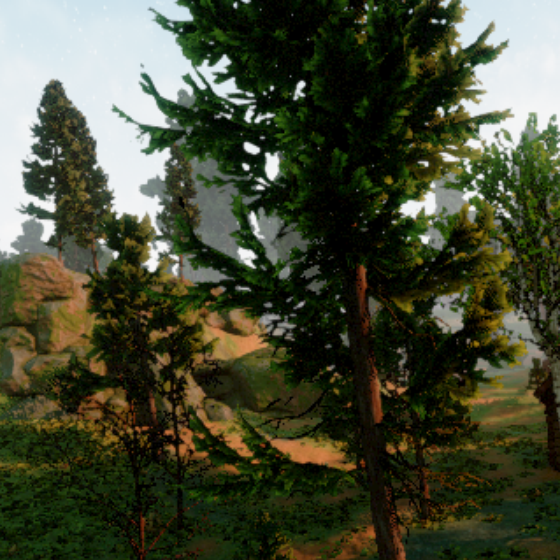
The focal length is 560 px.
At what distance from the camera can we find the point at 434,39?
10.6 m

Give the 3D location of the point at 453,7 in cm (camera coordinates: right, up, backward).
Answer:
(293, 446, -932)

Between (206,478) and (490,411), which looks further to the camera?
(490,411)

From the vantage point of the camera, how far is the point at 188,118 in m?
12.5

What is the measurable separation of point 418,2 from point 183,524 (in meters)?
19.0

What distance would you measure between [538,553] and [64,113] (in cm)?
4874

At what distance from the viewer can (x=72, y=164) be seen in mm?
50535

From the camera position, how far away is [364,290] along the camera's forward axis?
1159 centimetres

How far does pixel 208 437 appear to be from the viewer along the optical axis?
34.3 ft

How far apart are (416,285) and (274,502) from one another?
1461 cm

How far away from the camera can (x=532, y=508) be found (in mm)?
17211

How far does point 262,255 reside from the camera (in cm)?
1033

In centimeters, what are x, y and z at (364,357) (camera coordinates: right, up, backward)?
(178, -162, -1132)

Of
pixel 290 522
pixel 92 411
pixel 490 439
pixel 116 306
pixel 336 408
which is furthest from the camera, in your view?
pixel 92 411

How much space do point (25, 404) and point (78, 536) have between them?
55.6ft

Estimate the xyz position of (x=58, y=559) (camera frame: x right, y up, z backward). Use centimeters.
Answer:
(-690, -904, -1887)

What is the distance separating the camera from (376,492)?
10989 millimetres

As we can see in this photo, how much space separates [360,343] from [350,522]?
1050 centimetres

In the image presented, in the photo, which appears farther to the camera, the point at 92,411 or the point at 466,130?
the point at 92,411

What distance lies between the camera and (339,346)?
546 inches

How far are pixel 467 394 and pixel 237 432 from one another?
25.4 m

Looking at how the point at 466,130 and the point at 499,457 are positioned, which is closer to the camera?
the point at 466,130

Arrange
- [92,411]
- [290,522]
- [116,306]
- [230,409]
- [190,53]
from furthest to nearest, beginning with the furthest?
[230,409], [92,411], [116,306], [290,522], [190,53]
